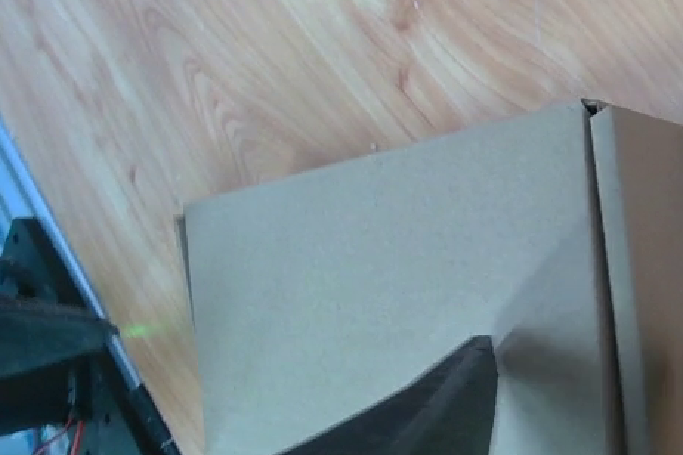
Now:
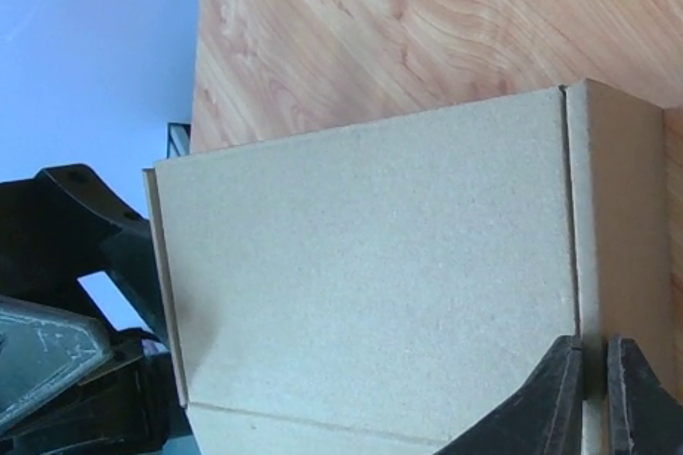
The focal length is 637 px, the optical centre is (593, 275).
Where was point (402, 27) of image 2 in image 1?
[405, 42]
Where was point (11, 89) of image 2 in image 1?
out of view
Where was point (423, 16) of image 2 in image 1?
[443, 45]
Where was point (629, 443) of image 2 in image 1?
on the gripper
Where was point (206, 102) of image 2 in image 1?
out of view
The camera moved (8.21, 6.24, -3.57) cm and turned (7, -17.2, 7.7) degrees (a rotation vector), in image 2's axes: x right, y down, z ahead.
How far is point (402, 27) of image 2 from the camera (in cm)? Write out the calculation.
Match in image 1: (405, 42)
Lens distortion: small
With the camera's turn undone = (405, 42) rotated by (-7, 17.2, -7.7) degrees = (582, 148)
Shift in x = 582 − 402 = 180 px
Pixels from centre = 582 − 593 = -11 px
Depth = (focal length × move right − pixels from centre × move ahead) ÷ shift = (637 × 8.21 − (-11) × (-3.57)) ÷ 180 = (5229.77 − 39.27) ÷ 180 = 5190.5 ÷ 180 = 28.8 cm
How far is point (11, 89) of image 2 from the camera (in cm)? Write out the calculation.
Match in image 1: out of view, so can't triangulate
Estimated depth ≈ 53.2 cm
